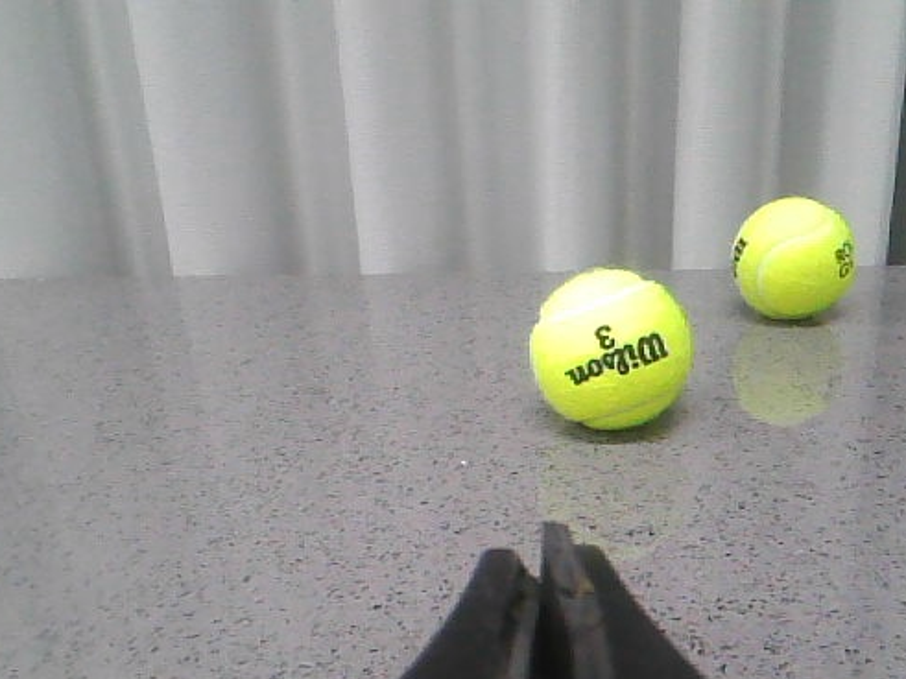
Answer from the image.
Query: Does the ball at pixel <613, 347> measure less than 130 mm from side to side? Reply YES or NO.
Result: YES.
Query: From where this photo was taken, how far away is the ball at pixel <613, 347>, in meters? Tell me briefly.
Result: Seen from the camera, the ball at pixel <613, 347> lies at a depth of 0.374 m.
